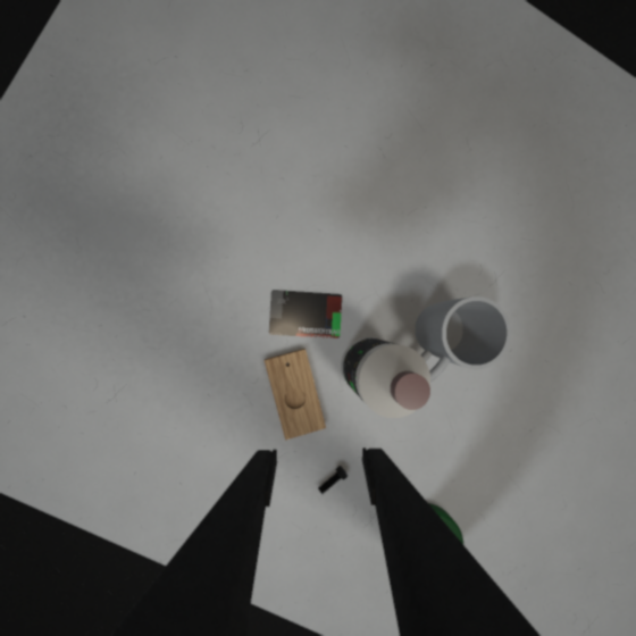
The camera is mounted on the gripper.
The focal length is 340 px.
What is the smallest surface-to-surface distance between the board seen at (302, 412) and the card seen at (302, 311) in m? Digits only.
0.014
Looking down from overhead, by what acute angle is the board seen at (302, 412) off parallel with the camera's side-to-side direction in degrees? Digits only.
75
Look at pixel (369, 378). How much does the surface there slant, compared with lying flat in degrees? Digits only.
52
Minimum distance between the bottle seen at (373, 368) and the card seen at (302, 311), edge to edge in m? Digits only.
0.016
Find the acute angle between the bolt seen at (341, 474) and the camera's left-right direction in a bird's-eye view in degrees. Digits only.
38
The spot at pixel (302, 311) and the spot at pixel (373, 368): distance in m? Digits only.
0.132
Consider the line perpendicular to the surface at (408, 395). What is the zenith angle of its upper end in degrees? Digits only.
0
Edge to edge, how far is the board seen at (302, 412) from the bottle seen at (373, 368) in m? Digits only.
0.035
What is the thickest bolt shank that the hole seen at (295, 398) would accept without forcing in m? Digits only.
0.025
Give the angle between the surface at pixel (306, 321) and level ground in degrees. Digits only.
0
